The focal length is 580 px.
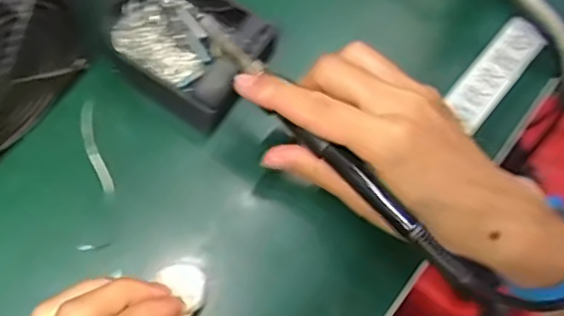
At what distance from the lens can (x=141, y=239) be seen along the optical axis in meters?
0.332

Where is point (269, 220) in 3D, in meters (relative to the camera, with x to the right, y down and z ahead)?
(-0.008, 0.037, 0.344)

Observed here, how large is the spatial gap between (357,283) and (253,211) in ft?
0.236

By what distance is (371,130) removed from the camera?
0.968 feet

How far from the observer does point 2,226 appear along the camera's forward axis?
31.4 centimetres

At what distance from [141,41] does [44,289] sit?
0.166 meters

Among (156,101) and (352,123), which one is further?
(156,101)

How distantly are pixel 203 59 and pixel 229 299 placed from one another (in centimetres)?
15.1

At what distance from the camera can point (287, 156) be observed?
1.051 feet

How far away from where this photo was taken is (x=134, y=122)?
35.2 centimetres

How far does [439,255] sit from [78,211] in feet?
0.648

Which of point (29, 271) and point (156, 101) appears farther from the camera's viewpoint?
point (156, 101)

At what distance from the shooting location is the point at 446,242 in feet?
1.051

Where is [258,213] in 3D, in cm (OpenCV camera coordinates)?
(-1.5, 3.3, 34.5)

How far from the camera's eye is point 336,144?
30.5cm

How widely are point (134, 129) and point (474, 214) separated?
7.77 inches

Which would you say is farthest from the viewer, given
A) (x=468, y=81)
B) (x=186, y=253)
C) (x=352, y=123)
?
(x=468, y=81)

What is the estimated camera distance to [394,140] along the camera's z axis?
293 mm

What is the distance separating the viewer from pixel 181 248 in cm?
33.6

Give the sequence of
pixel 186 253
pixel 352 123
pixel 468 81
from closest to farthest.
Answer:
1. pixel 352 123
2. pixel 186 253
3. pixel 468 81

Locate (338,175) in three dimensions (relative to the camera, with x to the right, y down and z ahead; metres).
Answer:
(0.029, 0.010, 0.315)

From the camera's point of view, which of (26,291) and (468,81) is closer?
(26,291)

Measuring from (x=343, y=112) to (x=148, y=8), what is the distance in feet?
0.526
